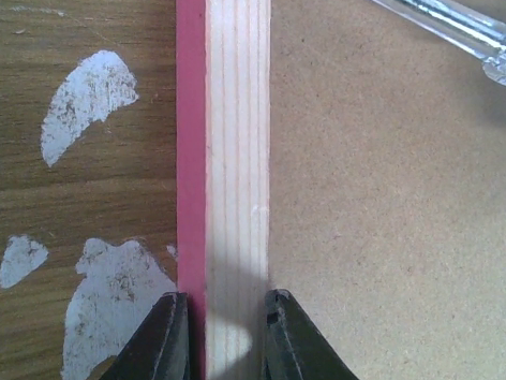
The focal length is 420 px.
Q1. Compute the depth of the screwdriver at pixel (420, 8) in camera coordinates.
A1. 0.092 meters

Q2. Compute the depth of the spot at pixel (217, 263) in camera coordinates.
A2. 0.083 meters

Q3. Compute the depth of the spot at pixel (348, 261) in camera coordinates.
A3. 0.110 meters

Q4. Compute the depth of the spot at pixel (382, 120) in camera coordinates.
A4. 0.110 meters

Q5. Compute the depth of the spot at pixel (107, 140) in camera coordinates.
A5. 0.089 meters

